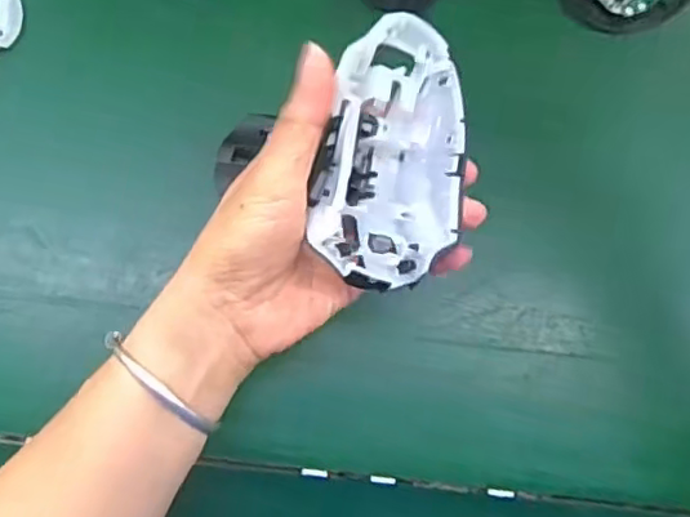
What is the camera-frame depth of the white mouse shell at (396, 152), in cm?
32.1
